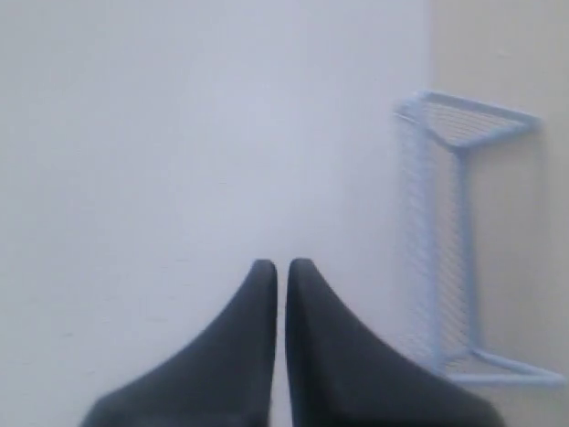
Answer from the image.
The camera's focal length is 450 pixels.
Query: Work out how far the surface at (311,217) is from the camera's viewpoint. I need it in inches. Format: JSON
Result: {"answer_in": 16.9}
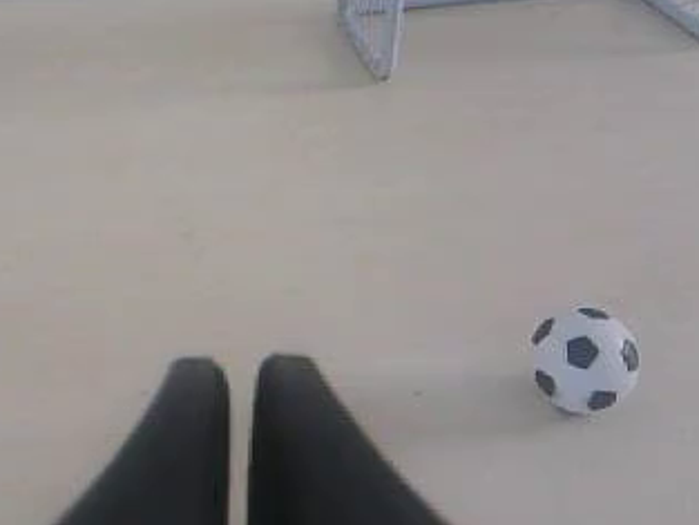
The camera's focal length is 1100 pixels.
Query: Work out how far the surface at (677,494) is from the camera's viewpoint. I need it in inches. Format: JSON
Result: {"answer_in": 14.3}
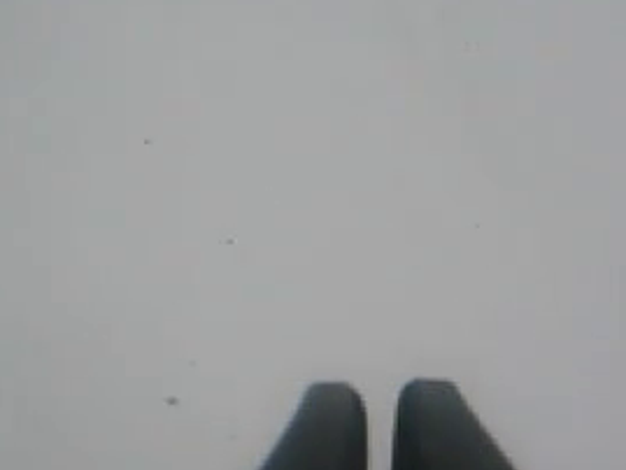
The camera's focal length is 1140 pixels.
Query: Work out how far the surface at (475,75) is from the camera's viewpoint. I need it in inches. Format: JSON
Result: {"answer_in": 27.6}
